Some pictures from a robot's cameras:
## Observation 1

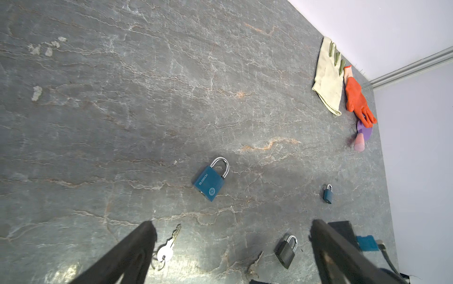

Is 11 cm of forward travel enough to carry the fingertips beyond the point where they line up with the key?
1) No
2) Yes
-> 2
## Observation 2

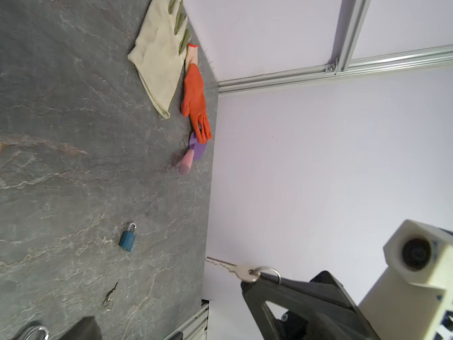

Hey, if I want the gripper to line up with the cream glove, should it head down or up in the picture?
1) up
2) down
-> 1
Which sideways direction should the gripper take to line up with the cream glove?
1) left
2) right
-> 1
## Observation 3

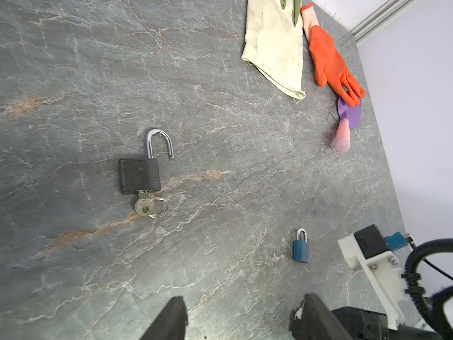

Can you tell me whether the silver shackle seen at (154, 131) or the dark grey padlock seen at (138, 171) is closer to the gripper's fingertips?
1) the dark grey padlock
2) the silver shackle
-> 1
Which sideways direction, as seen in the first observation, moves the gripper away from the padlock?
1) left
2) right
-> 2
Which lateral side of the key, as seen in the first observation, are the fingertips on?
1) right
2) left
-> 1
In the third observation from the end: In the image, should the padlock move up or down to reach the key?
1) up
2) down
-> 2
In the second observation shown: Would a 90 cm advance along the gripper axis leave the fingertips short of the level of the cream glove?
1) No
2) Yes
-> 1
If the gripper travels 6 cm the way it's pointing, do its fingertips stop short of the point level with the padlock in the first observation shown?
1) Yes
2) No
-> 1
